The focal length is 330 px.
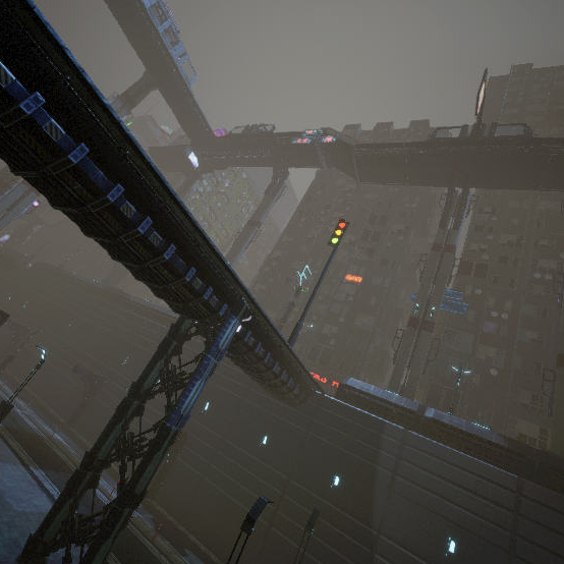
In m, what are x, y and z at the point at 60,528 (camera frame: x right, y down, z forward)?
(-8.60, 9.52, 12.78)

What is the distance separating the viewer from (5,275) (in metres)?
52.8

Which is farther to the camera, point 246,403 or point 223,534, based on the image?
point 246,403

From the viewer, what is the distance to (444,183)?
35900 mm

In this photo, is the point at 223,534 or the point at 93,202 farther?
the point at 223,534

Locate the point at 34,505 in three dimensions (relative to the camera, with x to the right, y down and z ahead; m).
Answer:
(-11.65, 10.44, 15.39)

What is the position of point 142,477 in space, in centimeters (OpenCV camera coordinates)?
(-525, 728, 1232)

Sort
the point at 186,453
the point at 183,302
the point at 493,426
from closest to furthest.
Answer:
the point at 183,302
the point at 186,453
the point at 493,426

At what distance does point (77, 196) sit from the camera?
8832mm

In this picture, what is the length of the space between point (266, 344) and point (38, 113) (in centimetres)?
1375

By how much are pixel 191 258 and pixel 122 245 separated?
8.00 feet

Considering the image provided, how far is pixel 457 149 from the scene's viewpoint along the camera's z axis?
32375mm

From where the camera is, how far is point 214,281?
13.2 m

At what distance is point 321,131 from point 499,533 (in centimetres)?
4021

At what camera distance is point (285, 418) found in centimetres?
2495

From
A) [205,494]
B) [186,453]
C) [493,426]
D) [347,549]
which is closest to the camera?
[347,549]

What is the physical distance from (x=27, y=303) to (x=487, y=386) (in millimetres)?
57911

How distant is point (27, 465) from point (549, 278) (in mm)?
47009

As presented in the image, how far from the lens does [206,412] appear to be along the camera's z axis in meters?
27.3

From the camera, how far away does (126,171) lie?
9.07 meters

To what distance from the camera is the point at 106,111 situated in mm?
8024

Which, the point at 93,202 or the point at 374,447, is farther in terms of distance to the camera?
the point at 374,447

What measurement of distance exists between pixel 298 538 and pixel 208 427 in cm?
1016
